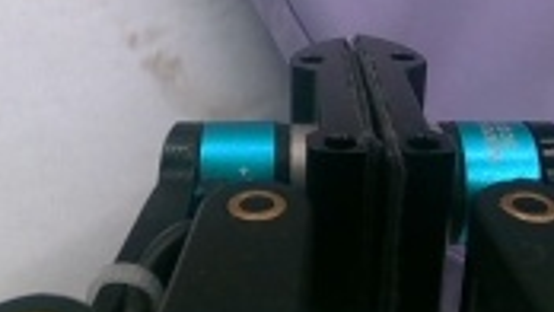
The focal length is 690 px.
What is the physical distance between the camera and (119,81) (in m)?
0.145

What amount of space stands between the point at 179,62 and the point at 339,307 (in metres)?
0.078

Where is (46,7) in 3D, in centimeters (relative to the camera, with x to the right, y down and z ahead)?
(-5.1, -3.3, 15.2)

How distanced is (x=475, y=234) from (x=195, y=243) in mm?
30

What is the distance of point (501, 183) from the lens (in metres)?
0.080

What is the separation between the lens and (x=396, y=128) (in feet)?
0.279

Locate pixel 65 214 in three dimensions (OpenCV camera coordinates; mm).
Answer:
(-40, 11, 133)

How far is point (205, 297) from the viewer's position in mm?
62

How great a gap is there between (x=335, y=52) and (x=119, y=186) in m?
0.051

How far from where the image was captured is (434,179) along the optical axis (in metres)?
0.081

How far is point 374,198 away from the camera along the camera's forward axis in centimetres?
8.5

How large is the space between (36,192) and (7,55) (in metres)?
0.033

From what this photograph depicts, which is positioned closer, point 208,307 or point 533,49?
point 208,307

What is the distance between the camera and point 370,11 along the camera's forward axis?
14.8cm

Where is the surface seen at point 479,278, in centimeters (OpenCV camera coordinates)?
(2.2, 1.3, 7.6)

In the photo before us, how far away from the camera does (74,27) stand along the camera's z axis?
150mm

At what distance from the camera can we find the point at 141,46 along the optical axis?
0.149 metres

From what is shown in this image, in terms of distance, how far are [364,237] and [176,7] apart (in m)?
0.088
